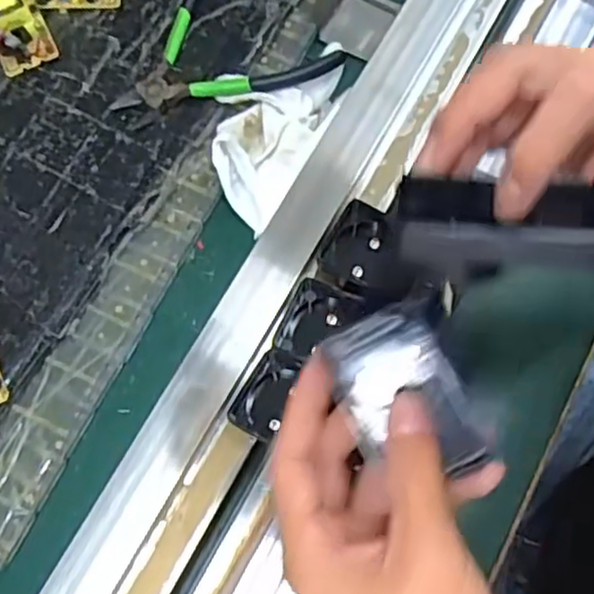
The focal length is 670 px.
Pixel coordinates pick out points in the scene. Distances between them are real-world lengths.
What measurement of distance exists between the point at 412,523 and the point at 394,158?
0.231 meters

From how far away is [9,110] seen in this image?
45.5 cm

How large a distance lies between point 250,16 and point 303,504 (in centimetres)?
35.5

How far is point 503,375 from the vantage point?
39.0 cm

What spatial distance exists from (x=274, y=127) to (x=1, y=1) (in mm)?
197

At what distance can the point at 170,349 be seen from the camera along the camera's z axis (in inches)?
16.05

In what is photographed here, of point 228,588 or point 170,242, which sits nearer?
point 228,588

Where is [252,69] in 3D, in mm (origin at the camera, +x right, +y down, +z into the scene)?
(-30, -154, 466)

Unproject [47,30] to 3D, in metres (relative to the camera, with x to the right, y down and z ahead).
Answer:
(-0.167, -0.179, 0.468)

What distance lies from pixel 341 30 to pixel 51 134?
0.708ft

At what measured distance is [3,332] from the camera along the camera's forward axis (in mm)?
403

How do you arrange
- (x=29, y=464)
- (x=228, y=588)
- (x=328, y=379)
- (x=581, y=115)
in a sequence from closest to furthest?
(x=581, y=115), (x=328, y=379), (x=228, y=588), (x=29, y=464)

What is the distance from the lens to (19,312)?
0.407m

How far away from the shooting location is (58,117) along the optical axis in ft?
1.480

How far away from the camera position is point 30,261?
0.418m

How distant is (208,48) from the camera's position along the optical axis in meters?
0.469

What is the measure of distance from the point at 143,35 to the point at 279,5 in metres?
0.095

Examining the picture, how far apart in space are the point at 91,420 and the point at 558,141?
30.0 cm

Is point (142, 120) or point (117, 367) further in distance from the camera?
point (142, 120)

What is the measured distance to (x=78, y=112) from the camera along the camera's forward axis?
1.484 ft

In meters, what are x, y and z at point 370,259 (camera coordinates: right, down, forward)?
(0.041, -0.020, 0.370)

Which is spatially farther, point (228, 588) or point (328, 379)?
point (228, 588)

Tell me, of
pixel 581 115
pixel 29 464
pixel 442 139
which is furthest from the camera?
pixel 29 464
